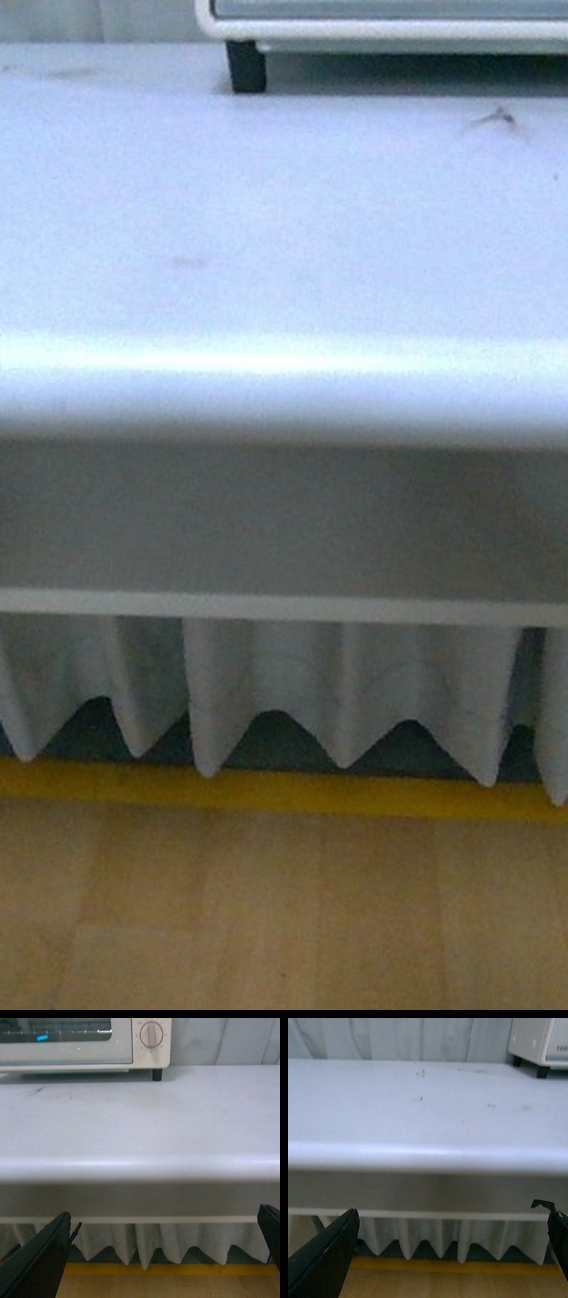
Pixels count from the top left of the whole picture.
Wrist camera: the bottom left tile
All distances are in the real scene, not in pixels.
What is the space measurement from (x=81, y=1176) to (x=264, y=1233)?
0.175 metres

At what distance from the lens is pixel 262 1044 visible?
22.04 inches

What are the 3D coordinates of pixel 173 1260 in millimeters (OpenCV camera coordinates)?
(137, 423, 946)

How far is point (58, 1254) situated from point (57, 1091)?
404 mm

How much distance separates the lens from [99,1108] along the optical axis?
0.363 m

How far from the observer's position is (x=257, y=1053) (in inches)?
22.58

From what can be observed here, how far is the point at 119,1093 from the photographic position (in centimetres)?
41.2

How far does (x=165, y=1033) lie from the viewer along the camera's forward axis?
0.411 metres

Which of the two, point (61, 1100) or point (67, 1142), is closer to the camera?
point (67, 1142)

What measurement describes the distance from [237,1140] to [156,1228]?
663 mm

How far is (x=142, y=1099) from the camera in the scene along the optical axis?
0.388 metres

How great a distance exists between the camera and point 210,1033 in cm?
53.8

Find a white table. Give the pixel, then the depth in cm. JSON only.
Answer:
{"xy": [136, 1117], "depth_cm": 33.7}

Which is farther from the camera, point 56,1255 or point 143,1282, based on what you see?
point 143,1282

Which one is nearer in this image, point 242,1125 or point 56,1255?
point 56,1255

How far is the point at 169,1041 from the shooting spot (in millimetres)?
411

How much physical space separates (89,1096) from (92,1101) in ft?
0.070

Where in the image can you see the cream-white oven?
(61, 1044)

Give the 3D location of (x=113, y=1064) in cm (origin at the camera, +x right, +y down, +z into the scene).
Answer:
(-4.9, -17.5, 43.7)
